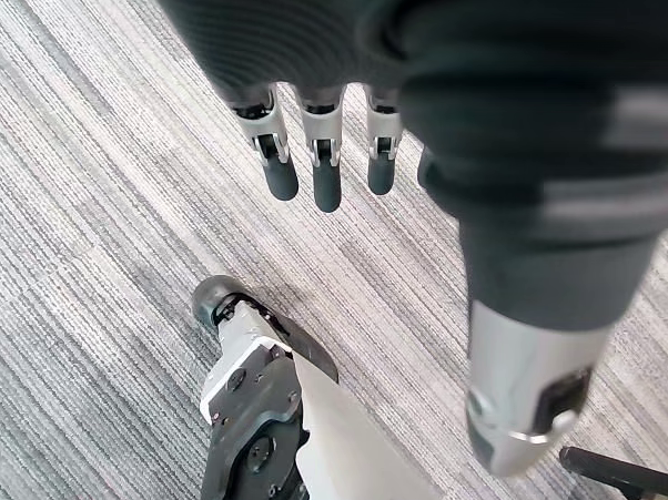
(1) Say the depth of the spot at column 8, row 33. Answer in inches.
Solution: Approx. 18.0 in
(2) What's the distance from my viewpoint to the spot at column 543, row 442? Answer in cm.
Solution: Approx. 6.6 cm
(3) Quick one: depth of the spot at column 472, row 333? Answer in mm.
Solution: Approx. 67 mm
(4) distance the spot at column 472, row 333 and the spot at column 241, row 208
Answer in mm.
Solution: Approx. 452 mm
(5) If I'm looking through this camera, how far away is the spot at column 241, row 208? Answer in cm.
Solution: Approx. 48.2 cm
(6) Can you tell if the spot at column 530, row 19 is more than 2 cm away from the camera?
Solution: Yes
